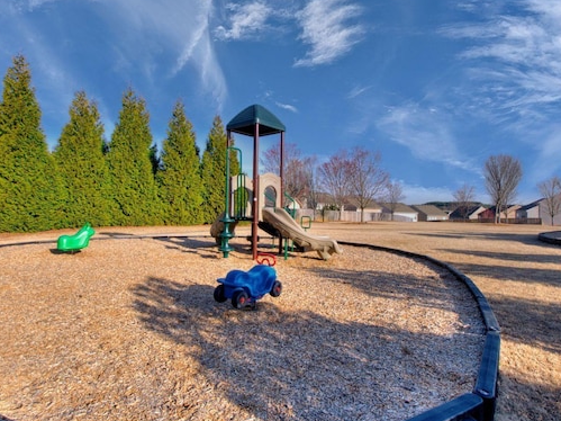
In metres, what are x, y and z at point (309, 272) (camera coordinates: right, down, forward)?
(0.57, 1.25, 6.93)

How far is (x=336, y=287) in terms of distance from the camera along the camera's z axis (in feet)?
18.8

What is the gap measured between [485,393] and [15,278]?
701 cm

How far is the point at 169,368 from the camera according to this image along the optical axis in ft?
9.13

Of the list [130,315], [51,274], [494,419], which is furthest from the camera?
[51,274]

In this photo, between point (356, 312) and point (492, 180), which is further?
point (492, 180)

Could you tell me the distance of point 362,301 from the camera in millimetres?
4916

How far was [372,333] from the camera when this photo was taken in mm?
3647

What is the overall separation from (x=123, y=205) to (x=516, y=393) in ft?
66.4

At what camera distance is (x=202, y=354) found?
3073 millimetres

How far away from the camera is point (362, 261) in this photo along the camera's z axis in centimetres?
830

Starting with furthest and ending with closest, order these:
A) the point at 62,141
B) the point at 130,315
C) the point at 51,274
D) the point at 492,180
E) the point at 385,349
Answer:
the point at 492,180, the point at 62,141, the point at 51,274, the point at 130,315, the point at 385,349

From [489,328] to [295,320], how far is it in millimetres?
1986

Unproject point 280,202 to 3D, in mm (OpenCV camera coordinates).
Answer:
(-13, -240, 9898)

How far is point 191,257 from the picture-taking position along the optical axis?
852 cm

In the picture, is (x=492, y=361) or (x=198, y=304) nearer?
(x=492, y=361)

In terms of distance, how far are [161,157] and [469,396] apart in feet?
71.8

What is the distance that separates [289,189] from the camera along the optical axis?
130 ft

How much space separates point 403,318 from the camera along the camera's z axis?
4.19m

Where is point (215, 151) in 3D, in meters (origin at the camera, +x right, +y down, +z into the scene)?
(-4.54, -4.08, 23.69)

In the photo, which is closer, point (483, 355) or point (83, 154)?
point (483, 355)

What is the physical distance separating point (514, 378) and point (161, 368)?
280cm

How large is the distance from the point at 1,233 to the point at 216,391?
57.0 feet
